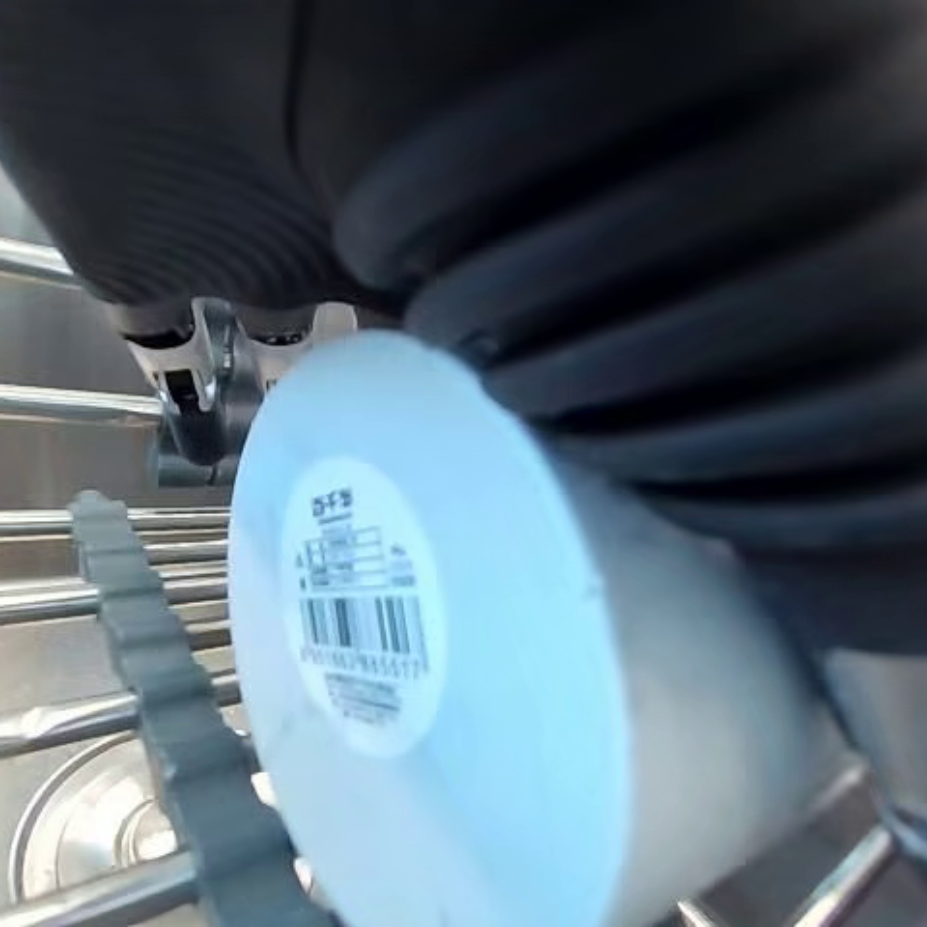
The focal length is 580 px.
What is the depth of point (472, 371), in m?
0.062
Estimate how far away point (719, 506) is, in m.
0.056
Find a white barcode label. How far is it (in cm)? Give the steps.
Pixel: (360, 561)
Edge pixels: (351, 460), (376, 753)
Size in the image = √((376 - 351)² + (753 - 460)²) = 294 px
Actual size ≈ 4.0 cm
Depth = focal length · actual size / size in the image = 580 · 4.0 / 294 = 7.9 cm
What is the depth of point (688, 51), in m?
0.041
